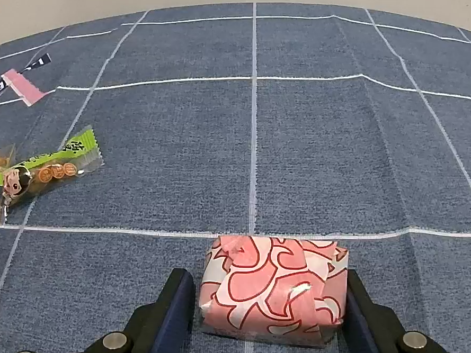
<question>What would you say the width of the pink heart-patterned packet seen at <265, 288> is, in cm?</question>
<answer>~4.8 cm</answer>
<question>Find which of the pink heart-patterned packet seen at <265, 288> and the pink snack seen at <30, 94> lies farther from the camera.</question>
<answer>the pink snack</answer>
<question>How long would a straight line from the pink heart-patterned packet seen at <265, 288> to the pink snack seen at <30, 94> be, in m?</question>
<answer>~0.264 m</answer>
